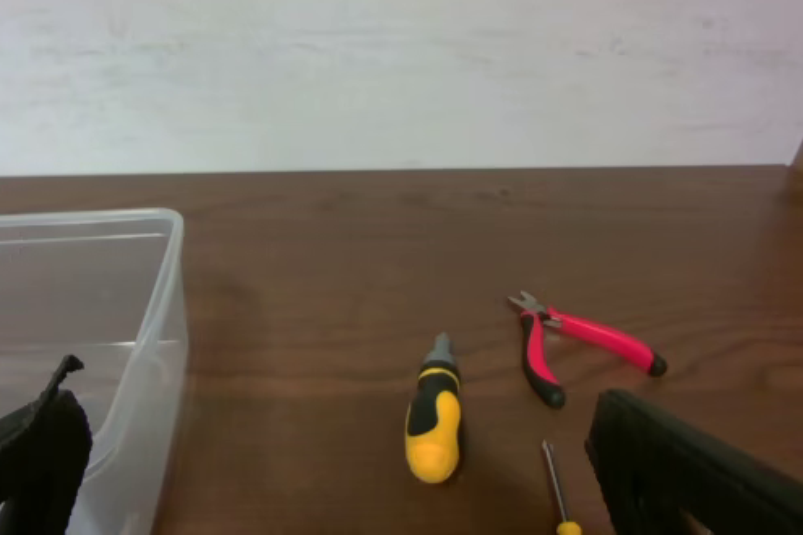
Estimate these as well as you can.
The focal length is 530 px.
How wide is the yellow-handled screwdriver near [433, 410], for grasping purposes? It's about 2.6 cm across.
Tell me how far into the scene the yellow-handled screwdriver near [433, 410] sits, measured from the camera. 27.3 cm, roughly.
